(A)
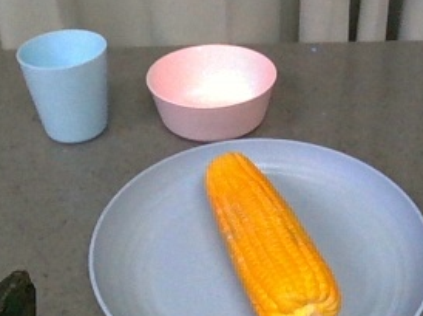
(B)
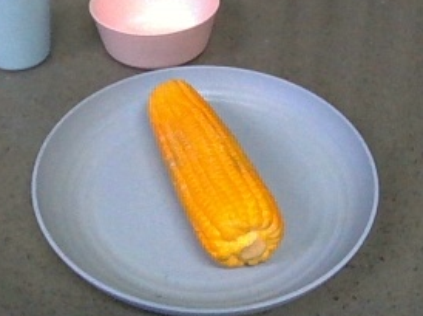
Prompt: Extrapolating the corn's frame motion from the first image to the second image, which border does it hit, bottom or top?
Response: top

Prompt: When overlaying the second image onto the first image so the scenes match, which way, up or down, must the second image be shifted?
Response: down

